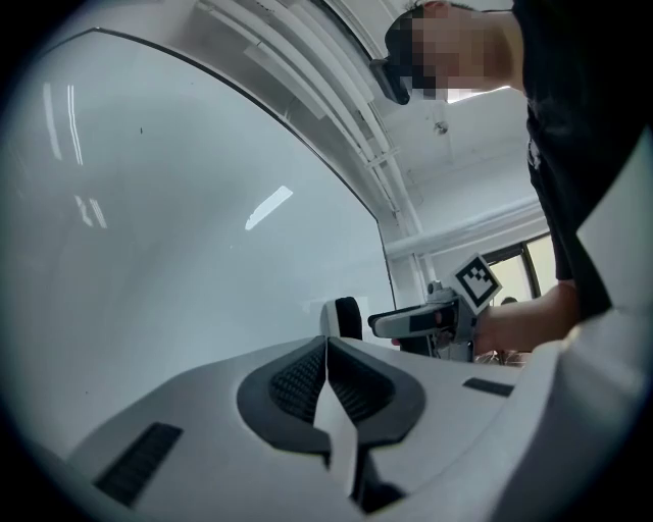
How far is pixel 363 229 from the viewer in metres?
0.539

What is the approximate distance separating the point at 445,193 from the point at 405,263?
1235 mm

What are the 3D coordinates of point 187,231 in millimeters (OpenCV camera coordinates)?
(-138, -29, 120)

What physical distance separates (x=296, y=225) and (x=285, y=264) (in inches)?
3.09

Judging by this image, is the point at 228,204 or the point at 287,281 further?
the point at 287,281

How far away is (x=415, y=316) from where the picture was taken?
0.579ft

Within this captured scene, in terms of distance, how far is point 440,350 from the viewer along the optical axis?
172 mm

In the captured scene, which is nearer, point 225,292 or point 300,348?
point 300,348

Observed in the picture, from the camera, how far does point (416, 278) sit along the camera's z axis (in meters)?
1.847

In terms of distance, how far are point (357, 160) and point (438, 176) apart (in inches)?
52.49

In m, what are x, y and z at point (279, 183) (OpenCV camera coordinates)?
(-0.084, -0.138, 0.247)

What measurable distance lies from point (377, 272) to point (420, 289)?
5.427 feet

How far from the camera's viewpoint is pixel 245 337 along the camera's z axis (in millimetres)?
142

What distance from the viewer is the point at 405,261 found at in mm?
2175

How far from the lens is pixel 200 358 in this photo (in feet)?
0.330

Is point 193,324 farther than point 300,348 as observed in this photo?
Yes

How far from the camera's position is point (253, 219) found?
0.189 meters

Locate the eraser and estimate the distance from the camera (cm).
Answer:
(342, 319), 22.7 cm
